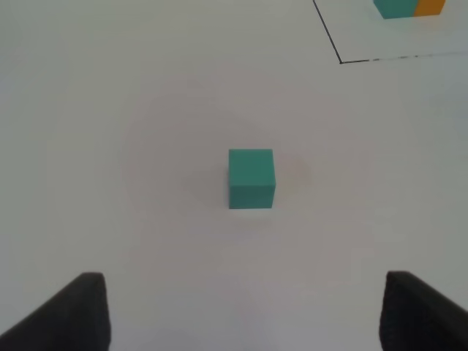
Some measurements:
Looking down the gripper's axis, the fingertips are behind the teal block by 22.8 centimetres.
Taken left-right from the claw, the teal block is located 0.9 centimetres right.
